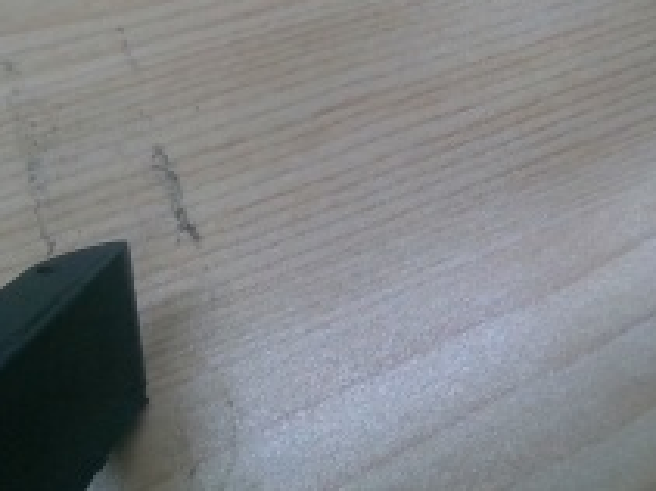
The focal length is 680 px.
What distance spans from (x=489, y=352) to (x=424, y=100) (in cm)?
4.5

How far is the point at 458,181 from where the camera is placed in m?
0.108

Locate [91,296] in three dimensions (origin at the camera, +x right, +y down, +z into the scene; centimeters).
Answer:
(-2.6, 0.6, 7.8)

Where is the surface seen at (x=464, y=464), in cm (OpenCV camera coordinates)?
(1.9, 3.0, 9.1)

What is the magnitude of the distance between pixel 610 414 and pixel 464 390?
0.021 meters

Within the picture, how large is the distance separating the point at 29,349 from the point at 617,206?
8.5 cm

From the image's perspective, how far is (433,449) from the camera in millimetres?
92

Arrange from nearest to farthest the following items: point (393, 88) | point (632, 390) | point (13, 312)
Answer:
point (13, 312) → point (632, 390) → point (393, 88)

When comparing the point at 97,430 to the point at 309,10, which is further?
the point at 309,10

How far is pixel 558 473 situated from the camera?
90mm

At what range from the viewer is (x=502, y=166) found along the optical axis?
10.9 centimetres

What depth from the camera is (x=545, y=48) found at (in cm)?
11.7

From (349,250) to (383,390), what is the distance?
22 millimetres

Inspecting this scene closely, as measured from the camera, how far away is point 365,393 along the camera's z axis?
9.6 centimetres

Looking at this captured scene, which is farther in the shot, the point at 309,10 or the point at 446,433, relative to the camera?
the point at 309,10

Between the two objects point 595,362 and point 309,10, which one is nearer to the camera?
point 595,362

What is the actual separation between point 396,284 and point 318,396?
0.066 ft

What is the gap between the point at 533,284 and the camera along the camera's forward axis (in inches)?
3.96

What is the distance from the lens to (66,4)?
129 millimetres

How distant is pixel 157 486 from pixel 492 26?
0.094m

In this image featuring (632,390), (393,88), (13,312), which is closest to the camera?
(13,312)

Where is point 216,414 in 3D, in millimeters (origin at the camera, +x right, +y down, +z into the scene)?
(-15, 24, 97)

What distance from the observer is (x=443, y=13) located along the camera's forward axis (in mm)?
122
